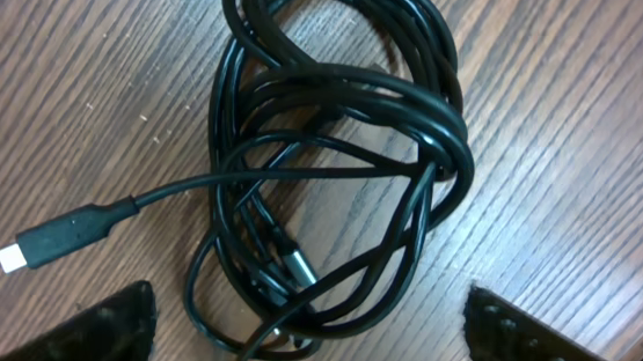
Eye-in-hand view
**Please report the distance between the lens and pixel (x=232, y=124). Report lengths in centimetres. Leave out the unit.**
14.6

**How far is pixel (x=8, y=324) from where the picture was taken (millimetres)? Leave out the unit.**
181

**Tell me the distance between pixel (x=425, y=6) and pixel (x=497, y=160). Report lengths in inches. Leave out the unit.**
3.0

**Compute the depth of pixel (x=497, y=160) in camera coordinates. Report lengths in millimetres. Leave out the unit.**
174

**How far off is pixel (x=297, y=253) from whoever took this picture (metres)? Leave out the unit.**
0.171

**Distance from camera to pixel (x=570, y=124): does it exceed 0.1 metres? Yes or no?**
Yes

